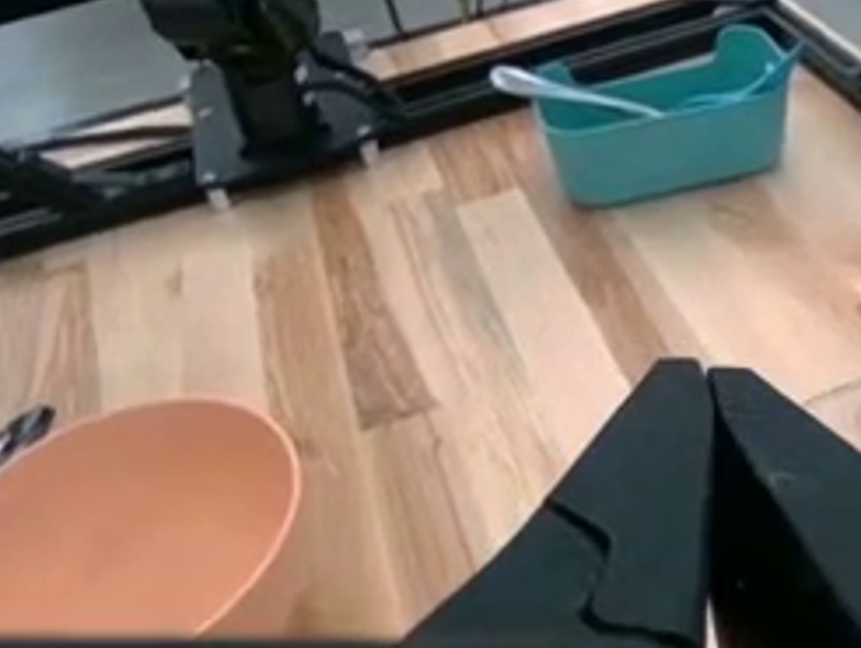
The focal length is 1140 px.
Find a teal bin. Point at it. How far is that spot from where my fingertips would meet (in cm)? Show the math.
Where the fingertips would meet: pixel (715, 412), depth ≈ 10.9 cm
Teal bin: pixel (628, 159), depth ≈ 67.8 cm
Forward = object depth - fingertip depth = 67.8 - 10.9 = 56.9 cm
Right of the fingertips ≈ 0.3 cm
Down from the fingertips ≈ -5.4 cm
Total distance = sqrt(forward^2 + right^2 + down^2) = sqrt(56.9^2 + 0.3^2 + (-5.4)^2) = 57.2 cm
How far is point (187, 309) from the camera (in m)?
0.679
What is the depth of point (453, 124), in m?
0.824
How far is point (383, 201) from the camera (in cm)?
75.1
